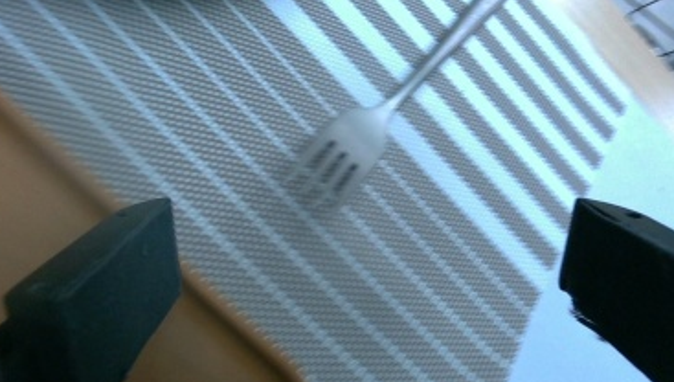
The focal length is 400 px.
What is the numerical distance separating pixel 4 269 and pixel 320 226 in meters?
0.09

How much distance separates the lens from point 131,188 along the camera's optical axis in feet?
0.38

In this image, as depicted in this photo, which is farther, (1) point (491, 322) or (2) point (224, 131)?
(1) point (491, 322)

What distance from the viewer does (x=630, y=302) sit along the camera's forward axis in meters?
0.08

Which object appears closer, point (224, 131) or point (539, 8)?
point (224, 131)

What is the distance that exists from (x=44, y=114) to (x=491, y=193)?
0.16 m

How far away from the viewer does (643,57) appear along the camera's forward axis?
24.2cm

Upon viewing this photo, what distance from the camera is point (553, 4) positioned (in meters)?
0.22

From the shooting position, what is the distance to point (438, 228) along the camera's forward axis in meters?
0.15

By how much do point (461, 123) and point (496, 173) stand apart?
26mm

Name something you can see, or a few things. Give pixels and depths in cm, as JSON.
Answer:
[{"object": "silver fork", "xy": [348, 142], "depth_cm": 14.7}, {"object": "striped placemat", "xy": [219, 79], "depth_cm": 13.3}]

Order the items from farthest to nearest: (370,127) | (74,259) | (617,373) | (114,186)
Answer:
1. (617,373)
2. (370,127)
3. (114,186)
4. (74,259)

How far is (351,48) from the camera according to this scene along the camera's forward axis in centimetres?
15.8

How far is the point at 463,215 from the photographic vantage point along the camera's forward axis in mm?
161

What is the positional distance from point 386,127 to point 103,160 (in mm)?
97

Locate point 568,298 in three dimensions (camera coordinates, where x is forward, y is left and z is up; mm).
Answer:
(173, -100, -46)

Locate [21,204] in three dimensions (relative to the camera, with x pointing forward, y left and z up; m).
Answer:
(0.101, 0.081, -0.004)

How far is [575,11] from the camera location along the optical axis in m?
0.23
